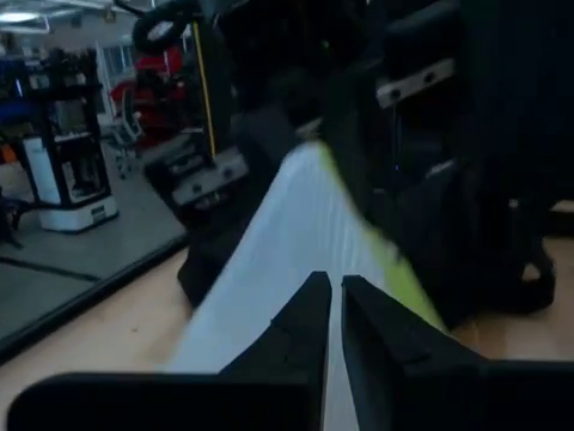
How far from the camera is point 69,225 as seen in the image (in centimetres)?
333.7

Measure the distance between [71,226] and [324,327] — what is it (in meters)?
3.761

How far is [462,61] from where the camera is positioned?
0.661 ft

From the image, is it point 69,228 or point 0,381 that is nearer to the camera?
point 0,381

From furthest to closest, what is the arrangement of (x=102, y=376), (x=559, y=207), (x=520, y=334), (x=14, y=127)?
(x=14, y=127), (x=559, y=207), (x=520, y=334), (x=102, y=376)

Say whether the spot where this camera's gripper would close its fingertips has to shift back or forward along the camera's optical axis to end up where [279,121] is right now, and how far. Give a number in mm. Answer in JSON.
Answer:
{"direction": "forward", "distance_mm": 91}

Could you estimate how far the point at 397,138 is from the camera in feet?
0.734

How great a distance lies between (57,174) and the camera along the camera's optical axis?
323.9 centimetres

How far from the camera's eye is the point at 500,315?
0.429 m

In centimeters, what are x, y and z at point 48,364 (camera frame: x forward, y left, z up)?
(41.5, 25.8, -16.1)

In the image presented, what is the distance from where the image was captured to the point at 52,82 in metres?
2.971

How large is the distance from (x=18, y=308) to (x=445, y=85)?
8.775 ft

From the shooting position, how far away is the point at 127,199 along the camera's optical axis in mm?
4183

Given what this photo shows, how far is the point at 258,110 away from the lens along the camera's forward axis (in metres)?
0.204

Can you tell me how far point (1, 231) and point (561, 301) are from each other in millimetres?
3717

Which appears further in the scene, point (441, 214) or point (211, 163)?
point (441, 214)

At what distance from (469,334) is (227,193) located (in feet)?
1.061

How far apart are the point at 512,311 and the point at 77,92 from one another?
349.0 centimetres

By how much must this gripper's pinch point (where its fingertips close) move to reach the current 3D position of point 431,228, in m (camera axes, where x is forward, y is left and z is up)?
(0.301, -0.142, 0.007)

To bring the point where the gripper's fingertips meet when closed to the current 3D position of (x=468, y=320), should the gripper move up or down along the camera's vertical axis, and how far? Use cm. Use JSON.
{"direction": "down", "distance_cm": 9.6}

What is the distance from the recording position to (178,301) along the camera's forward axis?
51.4 centimetres

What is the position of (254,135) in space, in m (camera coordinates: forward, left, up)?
(0.196, 0.017, 0.040)

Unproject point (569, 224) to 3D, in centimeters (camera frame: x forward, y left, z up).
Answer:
(60.5, -45.0, -1.4)

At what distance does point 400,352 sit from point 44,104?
3.665 metres

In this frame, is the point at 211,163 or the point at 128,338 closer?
the point at 211,163

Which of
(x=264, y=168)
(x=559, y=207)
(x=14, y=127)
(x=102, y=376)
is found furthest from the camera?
(x=14, y=127)

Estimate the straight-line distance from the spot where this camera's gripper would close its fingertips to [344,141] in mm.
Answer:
101
